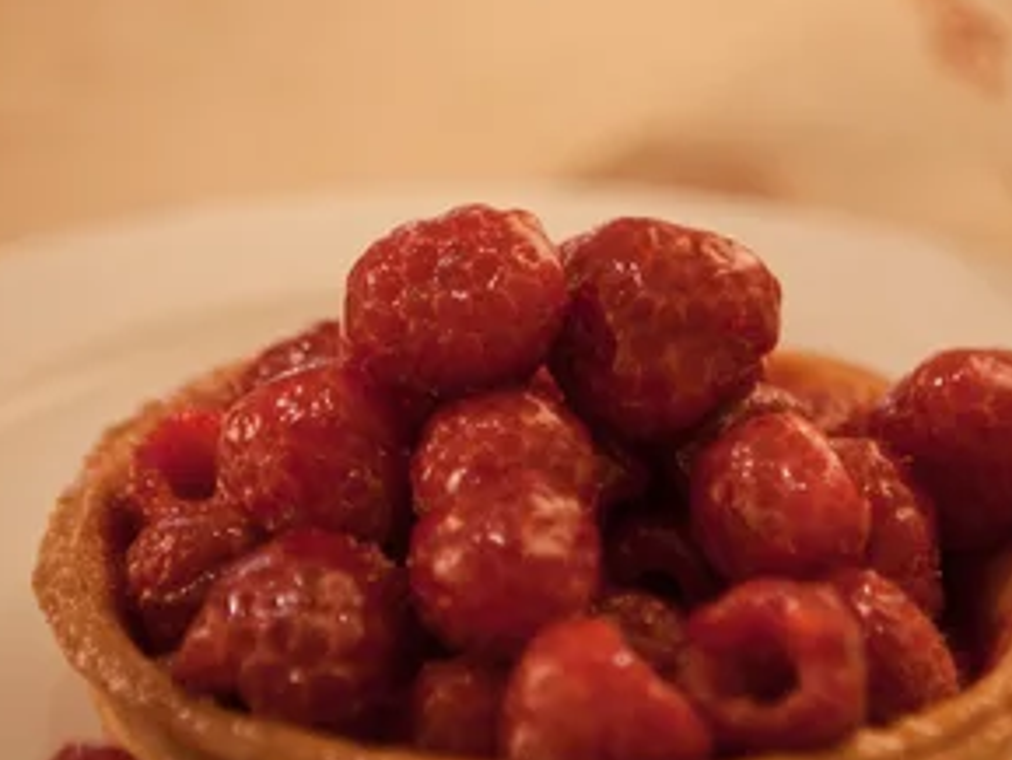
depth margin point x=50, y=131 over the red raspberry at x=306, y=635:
18.4 centimetres
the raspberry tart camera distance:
38.0 centimetres
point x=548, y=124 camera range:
57.3 centimetres
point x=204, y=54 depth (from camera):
59.2 centimetres
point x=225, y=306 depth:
48.0 centimetres
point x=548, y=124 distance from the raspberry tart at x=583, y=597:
20.2 centimetres
